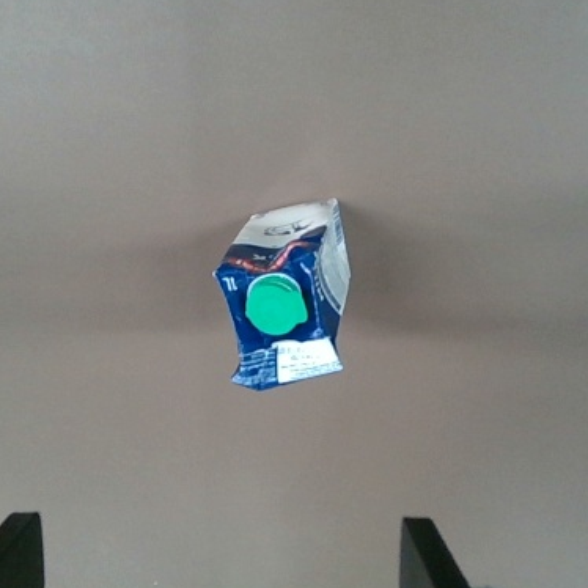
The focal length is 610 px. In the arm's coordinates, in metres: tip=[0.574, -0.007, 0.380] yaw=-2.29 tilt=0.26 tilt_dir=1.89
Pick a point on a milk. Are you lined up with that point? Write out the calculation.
Milk: pixel (286, 313)
Spot straight below the gripper: (292, 294)
Offset right in the picture: about -0.003 m
Offset up in the picture: about -0.012 m
Picture right, in the arm's axes = (cos(yaw), sin(yaw)) = (cos(-2.29), sin(-2.29)) = (-0.659, -0.752)
Picture up, in the arm's axes = (-sin(yaw), cos(yaw)) = (0.752, -0.659)
Move = offset right * picture right + offset up * picture up = -0.003 * (-0.659, -0.752) + (-0.012) * (0.752, -0.659) = (-0.007, 0.010) m
New position = tip + move = (0.574, -0.007) + (-0.007, 0.010) = (0.567, 0.003) m
Distance to move = sqrt((-0.007)^2 + 0.010^2) = 0.012 m
Lined up (within 0.02 m)? 0.012 < 0.02, so yes
